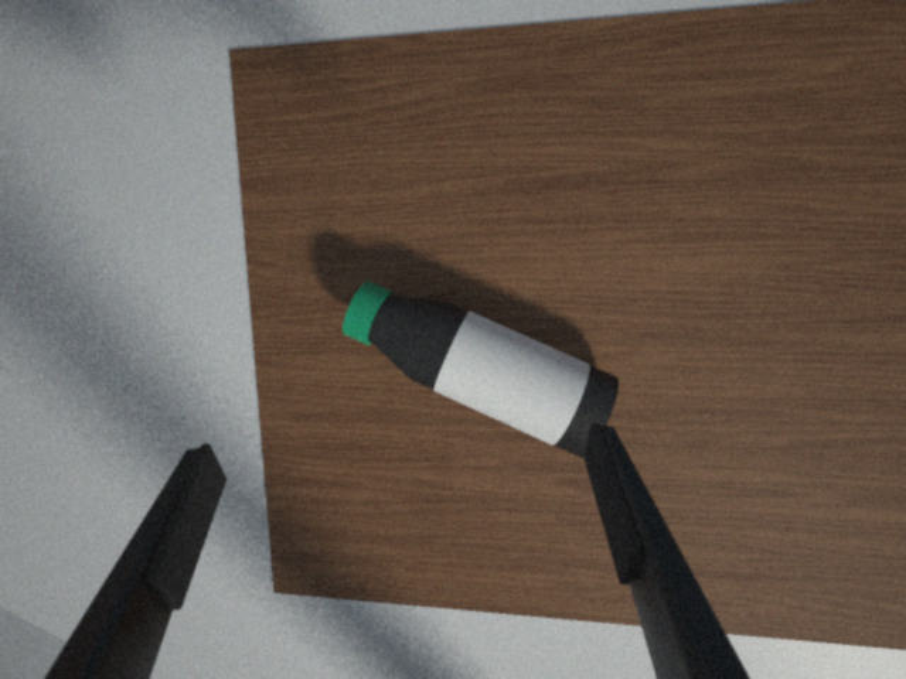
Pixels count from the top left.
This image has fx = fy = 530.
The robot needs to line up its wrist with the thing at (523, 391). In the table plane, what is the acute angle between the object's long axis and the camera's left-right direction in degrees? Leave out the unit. 23
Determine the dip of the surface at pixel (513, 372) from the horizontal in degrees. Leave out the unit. 20
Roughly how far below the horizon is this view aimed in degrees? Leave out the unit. 77
